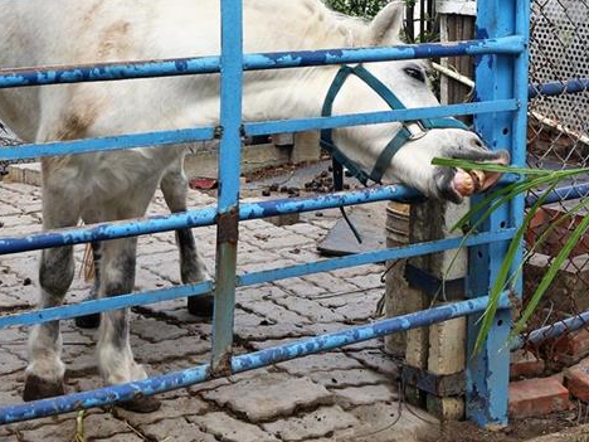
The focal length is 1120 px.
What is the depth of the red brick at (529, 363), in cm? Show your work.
Edges: (509, 366), (545, 366)
Actual span ≈ 14.0 cm
Apparent span = 545 − 509 = 36 px
Depth = focal length × actual span ÷ apparent span = 1120 × 14.0 ÷ 36 = 435.6 cm
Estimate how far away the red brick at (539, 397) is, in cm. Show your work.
Edges: (508, 400), (569, 393)
Actual span ≈ 23.2 cm
Apparent span = √((569 − 508)² + (400 − 393)²) = 61 px
Depth = focal length × actual span ÷ apparent span = 1120 × 23.2 ÷ 61 = 426.0 cm
